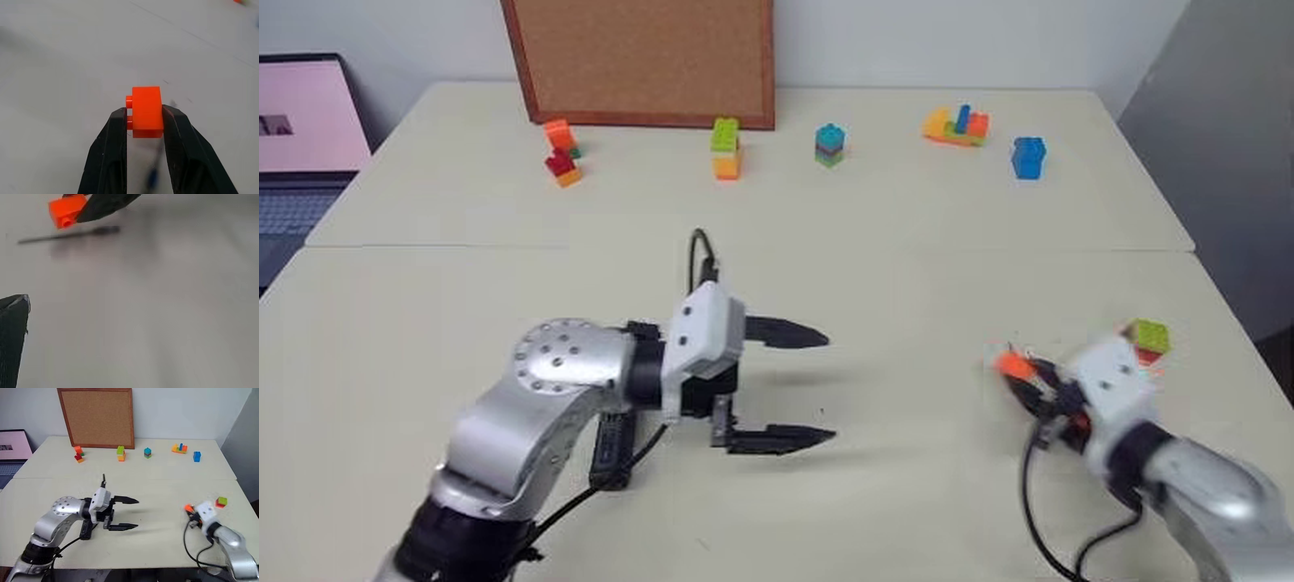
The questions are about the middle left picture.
Of the spot at pixel (129, 297) and the worktop at (136, 356), which lies nearer to the camera?
Answer:
the worktop at (136, 356)
Is the spot at pixel (144, 306) nearer the camera than the spot at pixel (89, 234), or is it the reverse?
Answer:
the spot at pixel (144, 306)
Please report the distance between the lens and the spot at pixel (7, 256).
Answer:
344 mm
Would you say the spot at pixel (6, 364) or the spot at pixel (125, 255) is farther from the camera?
Answer:
the spot at pixel (125, 255)
Distance of the spot at pixel (242, 255) from the lens?
Answer:
320 mm
Between the spot at pixel (6, 364) and the worktop at (136, 356), how far is it?
Answer:
167 mm
